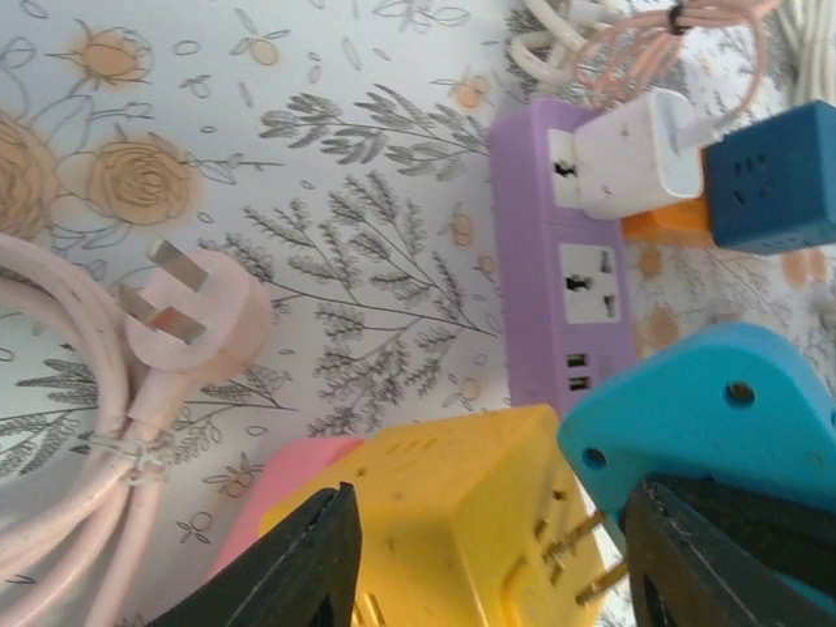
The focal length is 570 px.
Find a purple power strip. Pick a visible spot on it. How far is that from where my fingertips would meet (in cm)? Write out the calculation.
Where the fingertips would meet: pixel (492, 516), depth ≈ 9.5 cm
Purple power strip: pixel (562, 248), depth ≈ 23.5 cm
Ahead = object depth − fingertip depth = 23.5 − 9.5 = 14.0 cm
Right of the fingertips ≈ 3.2 cm
Down from the fingertips ≈ -6.1 cm
Distance = √(ahead² + right² + down²) = √(14.0² + 3.2² + (-6.1)²) = 15.6 cm
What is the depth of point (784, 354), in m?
0.107
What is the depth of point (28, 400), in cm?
15.1
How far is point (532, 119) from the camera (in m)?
0.235
